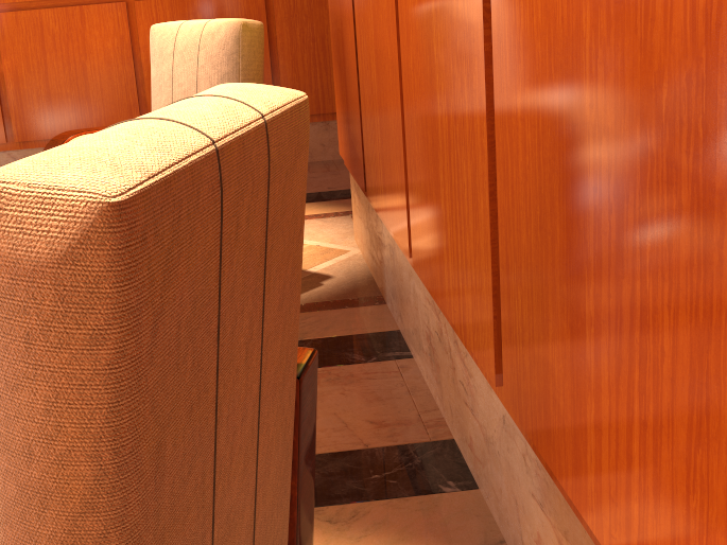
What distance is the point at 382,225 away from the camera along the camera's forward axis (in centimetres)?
308

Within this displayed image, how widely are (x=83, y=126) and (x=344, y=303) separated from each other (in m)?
2.90

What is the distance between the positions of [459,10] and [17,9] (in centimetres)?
433

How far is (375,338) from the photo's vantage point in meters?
2.89

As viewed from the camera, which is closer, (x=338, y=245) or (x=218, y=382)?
(x=218, y=382)

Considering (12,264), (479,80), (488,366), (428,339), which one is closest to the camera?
(12,264)

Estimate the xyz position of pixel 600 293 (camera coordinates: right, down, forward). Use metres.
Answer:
(0.27, 0.02, 1.10)

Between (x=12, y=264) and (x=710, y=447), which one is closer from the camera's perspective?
(x=12, y=264)

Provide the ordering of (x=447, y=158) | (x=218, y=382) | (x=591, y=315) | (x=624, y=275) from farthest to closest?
(x=447, y=158), (x=591, y=315), (x=624, y=275), (x=218, y=382)

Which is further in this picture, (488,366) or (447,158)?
(447,158)

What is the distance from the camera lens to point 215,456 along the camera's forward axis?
89 centimetres

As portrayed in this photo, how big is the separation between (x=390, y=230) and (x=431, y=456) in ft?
2.74

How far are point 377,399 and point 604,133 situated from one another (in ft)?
5.10

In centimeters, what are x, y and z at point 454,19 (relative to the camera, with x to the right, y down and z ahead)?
(16, -44, 163)

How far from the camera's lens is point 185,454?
80 centimetres

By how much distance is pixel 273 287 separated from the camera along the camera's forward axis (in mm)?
1027

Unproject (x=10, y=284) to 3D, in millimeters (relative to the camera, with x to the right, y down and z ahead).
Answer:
(-246, 9, 640)

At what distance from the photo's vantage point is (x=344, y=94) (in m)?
3.45

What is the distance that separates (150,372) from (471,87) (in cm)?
101

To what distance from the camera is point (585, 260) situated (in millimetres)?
1132

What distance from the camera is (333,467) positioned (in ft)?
7.08

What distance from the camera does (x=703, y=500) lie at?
0.90 m

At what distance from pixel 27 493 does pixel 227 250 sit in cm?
27
